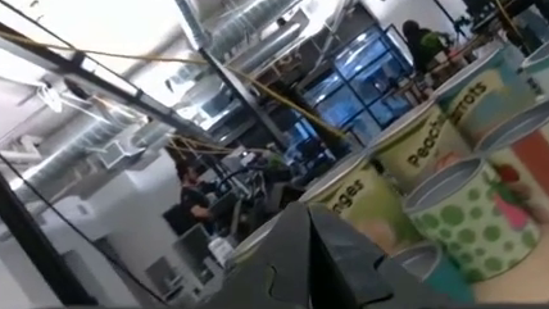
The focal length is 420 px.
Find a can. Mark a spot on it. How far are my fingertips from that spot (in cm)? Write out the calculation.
Where the fingertips would meet: pixel (309, 218), depth ≈ 10.9 cm
Can: pixel (468, 214), depth ≈ 24.0 cm
Ahead = object depth − fingertip depth = 24.0 − 10.9 = 13.1 cm
Right of the fingertips ≈ 10.5 cm
Down from the fingertips ≈ 2.0 cm
Distance = √(ahead² + right² + down²) = √(13.1² + 10.5² + 2.0²) = 16.9 cm
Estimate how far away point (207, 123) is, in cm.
522.5
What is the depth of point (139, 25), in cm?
406.3
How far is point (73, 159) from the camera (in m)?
4.984
